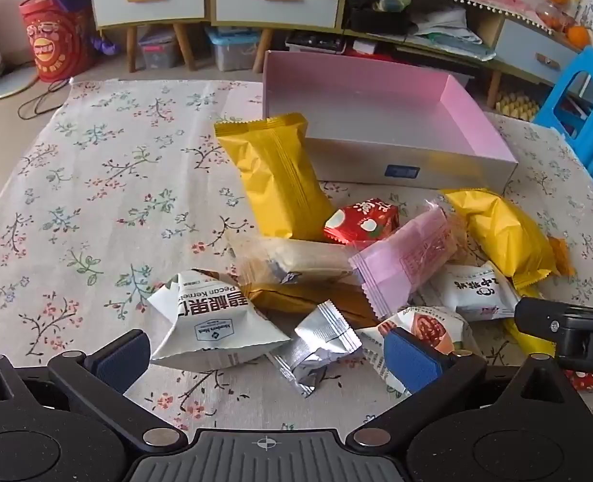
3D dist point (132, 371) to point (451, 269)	21.7 centimetres.
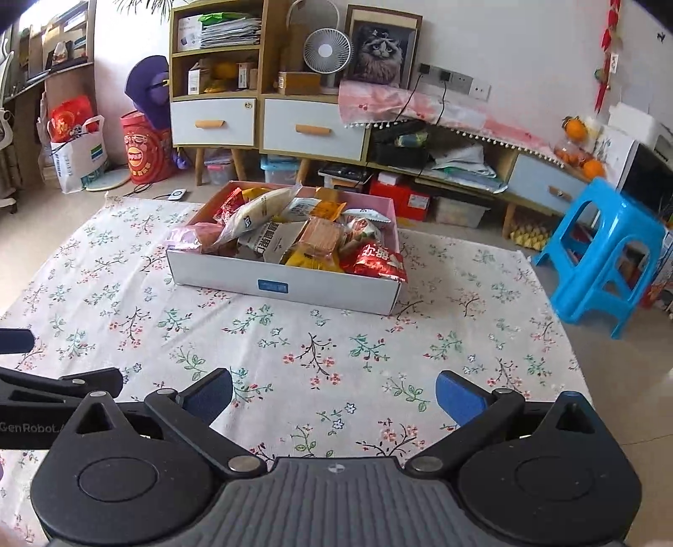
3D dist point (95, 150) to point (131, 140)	33.9 centimetres.
